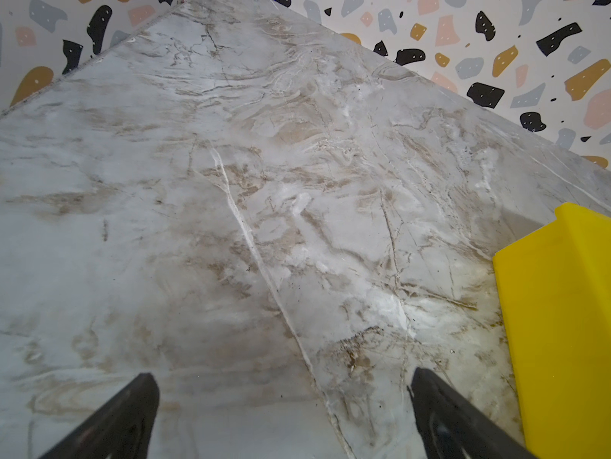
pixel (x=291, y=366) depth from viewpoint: 169 mm
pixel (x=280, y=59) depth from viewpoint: 341 mm
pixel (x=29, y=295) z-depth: 142 mm
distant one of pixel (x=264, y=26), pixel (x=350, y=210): pixel (x=264, y=26)
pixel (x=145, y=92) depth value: 246 mm
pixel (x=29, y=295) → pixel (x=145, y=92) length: 194 mm
